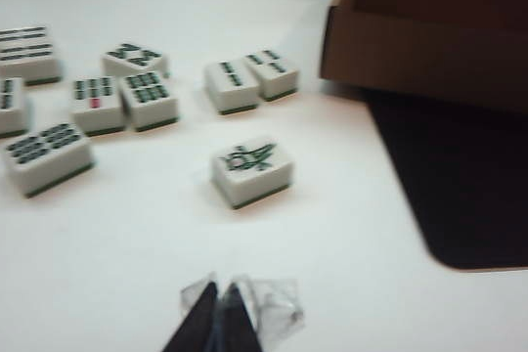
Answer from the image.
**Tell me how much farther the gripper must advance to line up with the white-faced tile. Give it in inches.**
6.1 inches.

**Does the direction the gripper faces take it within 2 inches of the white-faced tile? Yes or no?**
No.

